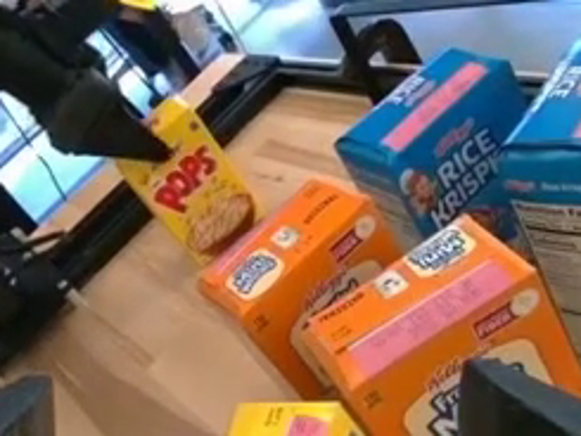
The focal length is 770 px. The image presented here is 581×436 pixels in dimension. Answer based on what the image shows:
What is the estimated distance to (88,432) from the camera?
567 millimetres

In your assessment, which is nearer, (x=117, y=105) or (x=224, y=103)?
(x=117, y=105)

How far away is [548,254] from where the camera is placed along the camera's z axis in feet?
1.06

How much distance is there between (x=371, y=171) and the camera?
0.35m

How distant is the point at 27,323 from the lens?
0.70 meters

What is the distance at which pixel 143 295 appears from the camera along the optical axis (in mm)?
672

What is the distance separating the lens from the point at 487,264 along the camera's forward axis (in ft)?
0.85

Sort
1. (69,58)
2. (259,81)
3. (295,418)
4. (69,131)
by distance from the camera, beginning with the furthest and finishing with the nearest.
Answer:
(259,81)
(69,58)
(69,131)
(295,418)

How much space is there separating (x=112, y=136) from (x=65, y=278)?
0.24 m

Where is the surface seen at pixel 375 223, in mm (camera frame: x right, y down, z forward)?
(34, 3, 326)

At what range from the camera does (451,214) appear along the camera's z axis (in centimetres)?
35.8

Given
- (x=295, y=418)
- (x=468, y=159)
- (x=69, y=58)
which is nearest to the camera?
(x=295, y=418)

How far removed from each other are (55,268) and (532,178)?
559mm

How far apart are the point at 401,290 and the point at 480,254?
0.090 feet

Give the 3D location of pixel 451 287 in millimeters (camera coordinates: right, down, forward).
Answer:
(51, 23, 258)

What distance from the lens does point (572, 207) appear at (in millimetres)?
295

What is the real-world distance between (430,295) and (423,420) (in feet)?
0.15

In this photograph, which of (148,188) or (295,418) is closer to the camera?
(295,418)

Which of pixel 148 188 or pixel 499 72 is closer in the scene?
pixel 499 72

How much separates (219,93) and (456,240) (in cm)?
61.9

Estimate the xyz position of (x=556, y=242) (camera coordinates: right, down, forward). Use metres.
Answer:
(0.101, 0.010, 0.314)

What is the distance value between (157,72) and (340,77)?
248.0cm

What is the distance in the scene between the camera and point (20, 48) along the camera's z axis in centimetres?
52.4
